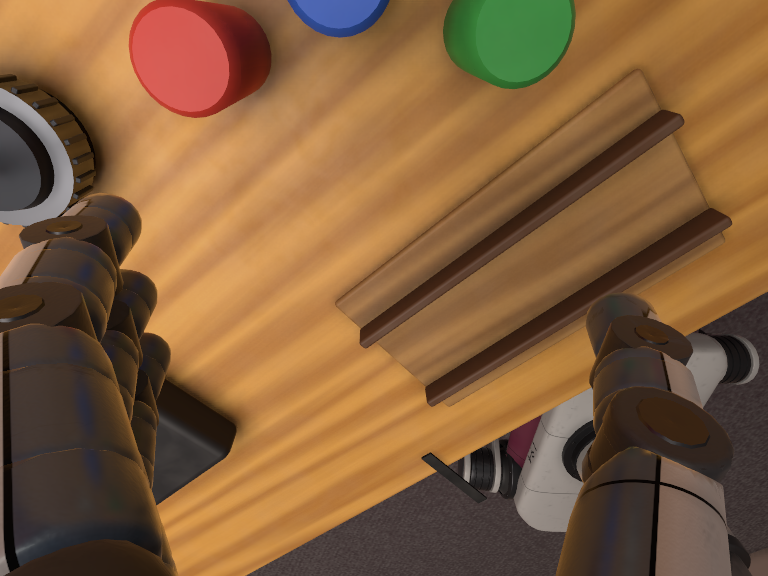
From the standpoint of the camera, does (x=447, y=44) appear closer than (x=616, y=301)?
No

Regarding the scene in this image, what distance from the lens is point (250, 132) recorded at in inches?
12.90

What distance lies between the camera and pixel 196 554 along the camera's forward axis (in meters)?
0.623

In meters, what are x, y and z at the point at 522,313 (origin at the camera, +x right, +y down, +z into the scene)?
(0.130, 0.024, 0.409)

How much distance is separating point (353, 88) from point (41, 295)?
285 millimetres

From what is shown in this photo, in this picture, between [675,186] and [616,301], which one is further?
[675,186]

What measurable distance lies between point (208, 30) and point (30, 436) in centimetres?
22.8

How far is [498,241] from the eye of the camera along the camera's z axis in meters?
0.347

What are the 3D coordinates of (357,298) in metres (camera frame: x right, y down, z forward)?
(-0.024, 0.010, 0.396)

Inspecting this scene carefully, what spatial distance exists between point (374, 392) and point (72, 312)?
16.38 inches

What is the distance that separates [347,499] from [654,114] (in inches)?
20.88

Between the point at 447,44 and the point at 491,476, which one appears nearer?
the point at 447,44

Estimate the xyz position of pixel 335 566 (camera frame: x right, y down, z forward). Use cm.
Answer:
(-22.8, 130.8, 204.4)

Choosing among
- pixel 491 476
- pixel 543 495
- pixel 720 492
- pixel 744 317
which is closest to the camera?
pixel 720 492

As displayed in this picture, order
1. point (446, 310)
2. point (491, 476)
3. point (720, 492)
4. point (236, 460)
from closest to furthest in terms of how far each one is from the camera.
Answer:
point (720, 492) < point (446, 310) < point (236, 460) < point (491, 476)

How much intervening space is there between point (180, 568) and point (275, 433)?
1.100 feet

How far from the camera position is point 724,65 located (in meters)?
0.311

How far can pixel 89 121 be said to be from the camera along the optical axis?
321mm

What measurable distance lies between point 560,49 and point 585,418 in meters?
0.691

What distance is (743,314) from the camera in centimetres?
134.3

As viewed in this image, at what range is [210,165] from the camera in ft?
1.114

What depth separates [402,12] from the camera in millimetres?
290

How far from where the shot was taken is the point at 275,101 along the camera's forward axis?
317mm
